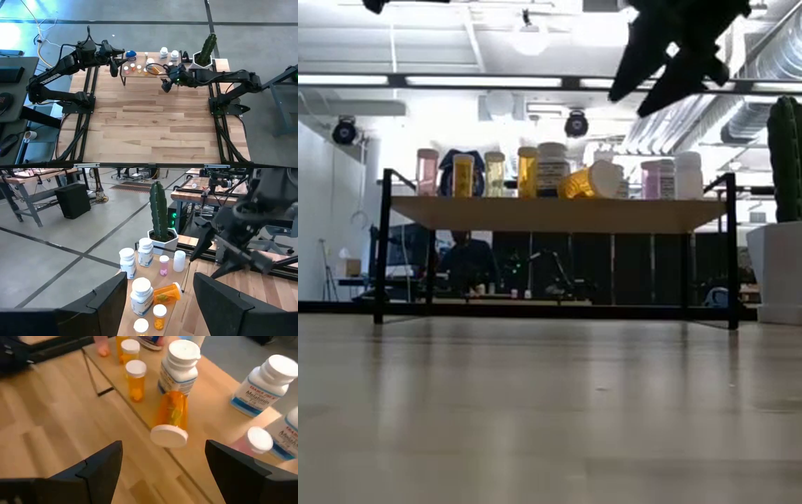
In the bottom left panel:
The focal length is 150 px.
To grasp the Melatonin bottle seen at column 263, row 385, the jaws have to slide right.
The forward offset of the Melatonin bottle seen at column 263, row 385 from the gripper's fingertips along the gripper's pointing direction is 98 mm.
